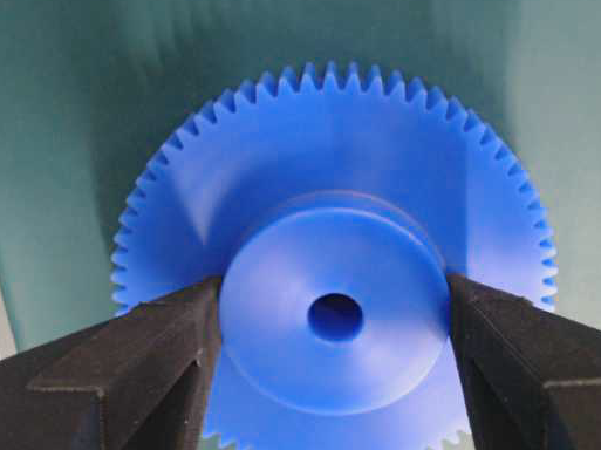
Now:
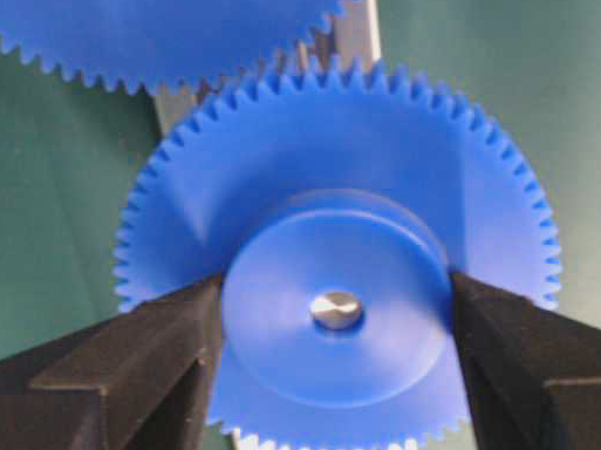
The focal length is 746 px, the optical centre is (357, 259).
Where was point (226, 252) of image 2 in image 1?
moved
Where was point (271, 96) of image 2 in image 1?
moved
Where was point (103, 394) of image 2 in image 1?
on the gripper
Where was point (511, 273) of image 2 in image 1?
moved
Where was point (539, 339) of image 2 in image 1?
on the gripper
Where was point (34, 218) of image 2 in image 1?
out of view
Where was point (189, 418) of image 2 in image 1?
on the gripper
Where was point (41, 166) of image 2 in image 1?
out of view
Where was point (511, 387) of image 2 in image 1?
on the gripper
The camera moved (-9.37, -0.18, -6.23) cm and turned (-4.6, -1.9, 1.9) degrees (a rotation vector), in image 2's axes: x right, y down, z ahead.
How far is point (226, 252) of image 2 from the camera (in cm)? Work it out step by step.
Same point in image 1: it moved, so can't triangulate
Estimated depth ≈ 14.6 cm
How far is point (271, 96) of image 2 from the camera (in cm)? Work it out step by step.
Same point in image 1: it moved, so can't triangulate
Estimated depth ≈ 13.2 cm
